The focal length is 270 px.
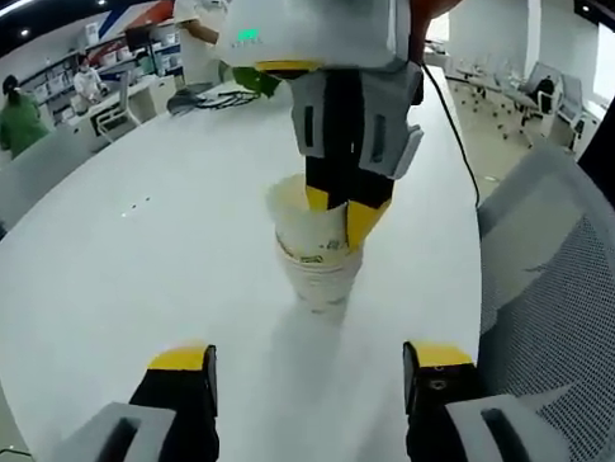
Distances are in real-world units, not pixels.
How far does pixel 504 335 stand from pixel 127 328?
0.534 metres

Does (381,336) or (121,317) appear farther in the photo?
(121,317)

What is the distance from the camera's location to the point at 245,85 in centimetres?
77.5

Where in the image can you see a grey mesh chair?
(566, 300)

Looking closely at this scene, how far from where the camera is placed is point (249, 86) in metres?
0.772

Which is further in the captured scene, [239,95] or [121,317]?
[239,95]

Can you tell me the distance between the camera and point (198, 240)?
1.249ft

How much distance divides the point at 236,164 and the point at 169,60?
193.00 inches

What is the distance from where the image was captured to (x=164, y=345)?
0.841ft

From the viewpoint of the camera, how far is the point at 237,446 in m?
0.179

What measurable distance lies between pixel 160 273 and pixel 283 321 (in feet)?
0.635

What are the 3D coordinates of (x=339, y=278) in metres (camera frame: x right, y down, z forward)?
(0.026, 0.040, 0.220)

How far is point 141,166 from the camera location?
60.3 cm

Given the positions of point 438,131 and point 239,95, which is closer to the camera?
point 438,131

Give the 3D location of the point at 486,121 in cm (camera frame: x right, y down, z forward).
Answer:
(238.6, -143.6, 276.8)

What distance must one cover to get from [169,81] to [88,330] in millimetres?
3233

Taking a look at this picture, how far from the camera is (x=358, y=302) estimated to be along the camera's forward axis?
0.289 metres

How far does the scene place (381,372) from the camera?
0.228 meters
